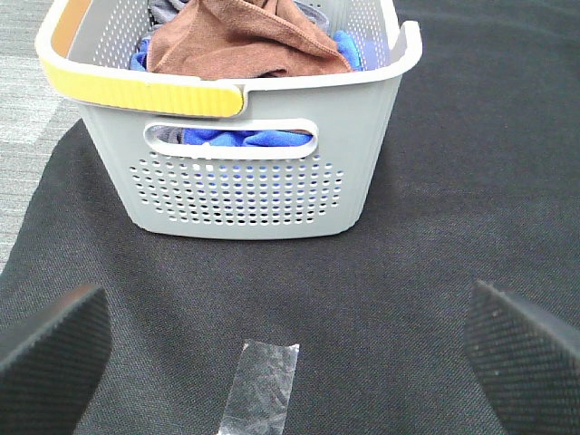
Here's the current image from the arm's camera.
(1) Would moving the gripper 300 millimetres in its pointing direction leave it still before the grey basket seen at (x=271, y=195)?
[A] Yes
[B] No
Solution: B
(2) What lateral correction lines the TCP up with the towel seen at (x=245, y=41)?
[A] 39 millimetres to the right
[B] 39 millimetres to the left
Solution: B
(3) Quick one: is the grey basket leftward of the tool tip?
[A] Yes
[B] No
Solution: A
